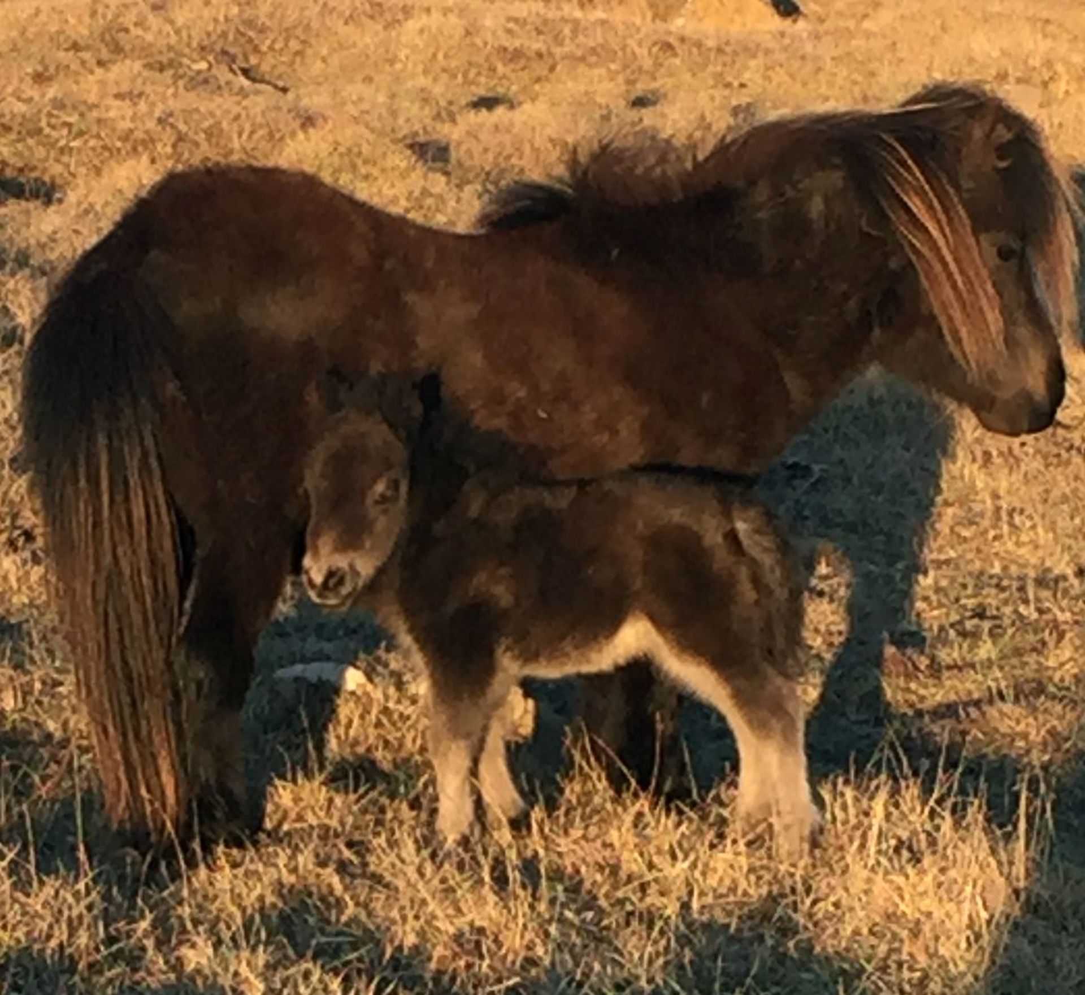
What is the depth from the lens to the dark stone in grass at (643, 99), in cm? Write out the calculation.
Edges: (628, 102), (662, 99)
Physical span across the line of sight ≈ 36.3 cm
Span in pixels = √((662 - 628)² + (102 - 99)²) = 34 px
Focal length ≈ 1960 px
Depth = focal length × physical span / span in pixels = 1960 × 36.3 / 34 = 2092.6 cm
